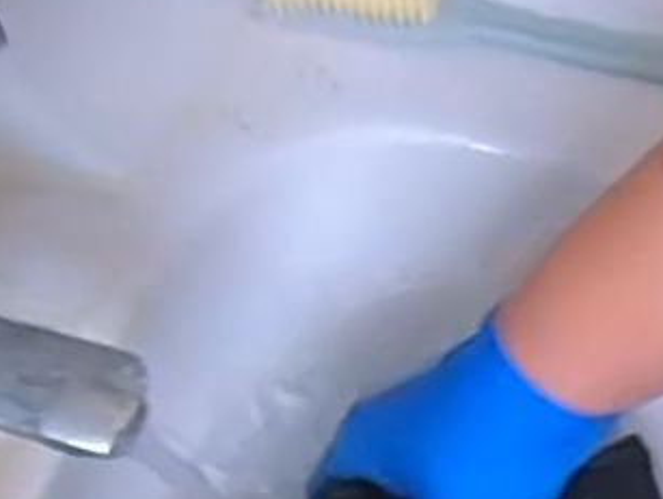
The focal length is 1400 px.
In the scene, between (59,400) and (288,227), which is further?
(288,227)

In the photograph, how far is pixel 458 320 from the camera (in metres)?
0.693

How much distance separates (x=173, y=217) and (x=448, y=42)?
170 mm

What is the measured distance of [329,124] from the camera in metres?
0.683

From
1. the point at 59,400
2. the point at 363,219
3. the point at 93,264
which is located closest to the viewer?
the point at 59,400

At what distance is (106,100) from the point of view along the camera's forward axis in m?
0.647

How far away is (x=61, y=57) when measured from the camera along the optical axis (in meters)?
0.638

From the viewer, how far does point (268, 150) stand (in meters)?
0.672

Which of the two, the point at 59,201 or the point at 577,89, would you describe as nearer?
the point at 59,201

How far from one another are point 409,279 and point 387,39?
12.2 cm

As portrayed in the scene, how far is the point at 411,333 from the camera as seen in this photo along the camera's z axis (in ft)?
2.264

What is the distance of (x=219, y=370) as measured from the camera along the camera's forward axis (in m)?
0.667

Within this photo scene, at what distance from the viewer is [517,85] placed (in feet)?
2.299

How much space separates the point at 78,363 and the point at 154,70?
0.860 ft

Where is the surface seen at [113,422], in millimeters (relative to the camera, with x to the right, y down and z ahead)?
(-67, 53, 427)

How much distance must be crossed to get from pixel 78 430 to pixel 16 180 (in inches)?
8.61

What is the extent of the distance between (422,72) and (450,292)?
11.1 centimetres

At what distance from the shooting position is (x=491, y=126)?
693 millimetres

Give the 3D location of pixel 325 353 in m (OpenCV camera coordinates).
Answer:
(-0.003, 0.050, 0.681)

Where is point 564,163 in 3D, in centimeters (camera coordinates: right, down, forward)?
(11.3, -4.2, 69.0)

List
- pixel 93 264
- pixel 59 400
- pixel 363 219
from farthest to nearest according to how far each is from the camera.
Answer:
pixel 363 219
pixel 93 264
pixel 59 400

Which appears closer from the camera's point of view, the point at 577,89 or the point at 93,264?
the point at 93,264

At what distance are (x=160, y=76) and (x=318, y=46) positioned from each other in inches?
3.29
